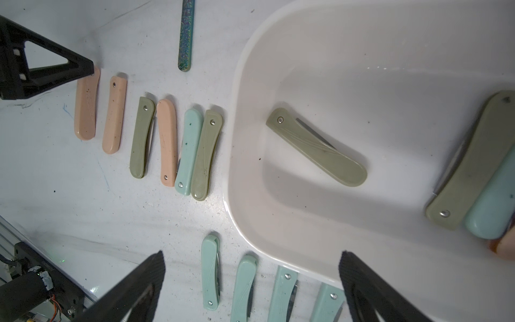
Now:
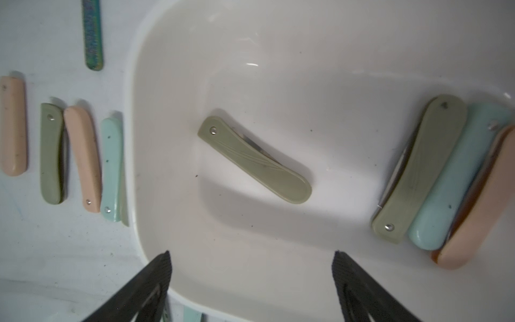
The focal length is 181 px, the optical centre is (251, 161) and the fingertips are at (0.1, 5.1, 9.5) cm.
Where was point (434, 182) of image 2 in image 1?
[494, 172]
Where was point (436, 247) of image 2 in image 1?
[495, 237]
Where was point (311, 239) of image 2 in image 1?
[363, 221]
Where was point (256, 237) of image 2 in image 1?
[310, 215]
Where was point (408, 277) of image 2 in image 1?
[462, 264]
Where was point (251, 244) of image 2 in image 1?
[306, 221]
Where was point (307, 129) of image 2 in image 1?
[365, 121]
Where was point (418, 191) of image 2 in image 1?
[476, 179]
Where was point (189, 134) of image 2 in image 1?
[259, 122]
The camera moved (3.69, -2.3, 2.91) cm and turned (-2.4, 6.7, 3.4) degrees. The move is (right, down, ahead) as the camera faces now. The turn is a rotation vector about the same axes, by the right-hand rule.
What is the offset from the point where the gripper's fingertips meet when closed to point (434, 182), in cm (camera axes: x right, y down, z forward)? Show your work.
Same point in image 1: (494, 172)
Lens distortion: small
With the camera's turn undone = (494, 172) rotated by (2.4, -6.7, -3.4) degrees = (443, 151)
Disparity in y = 151 - 182 = -31 px
Pixels from centre = 151 - 161 = -10 px
Depth = (focal length × move down - pixels from centre × move ahead) / disparity = (181 × (-2.3) - (-10) × 2.91) / (-31) = (-416.3 - (-29.1)) / (-31) = -387.2 / (-31) = 12.5 cm
Right of the camera = (x - centre x) × depth / focal length = (434 - 251) × 12.5 / 181 = 12.6 cm
Down from the camera = (y - centre y) × depth / focal length = (182 - 161) × 12.5 / 181 = 1.5 cm
From the fingertips = (right, down, depth) - fingertips = (12.6, 1.5, 12.5) - (0.1, 5.1, 9.5) = (12.5, -3.6, 3.0) cm
If I closed now, would that point be between the fingertips? no
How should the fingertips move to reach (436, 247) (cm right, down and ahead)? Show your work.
Same point in image 1: (495, 237)
Lens distortion: small
With the camera's turn undone = (495, 237) rotated by (2.4, -6.7, -3.4) degrees = (444, 207)
Disparity in y = 207 - 247 = -40 px
Pixels from centre = 207 - 161 = 46 px
Depth = (focal length × move down - pixels from centre × move ahead) / disparity = (181 × (-2.3) - 46 × 2.91) / (-40) = (-416.3 - 133.86) / (-40) = -550.16 / (-40) = 13.8 cm
Right of the camera ≈ 14.2 cm
Down from the camera ≈ 6.2 cm
From the fingertips = (right, down, depth) - fingertips = (14.2, 6.2, 13.8) - (0.1, 5.1, 9.5) = (14.1, 1.1, 4.3) cm
If I closed now, would that point be between the fingertips? no
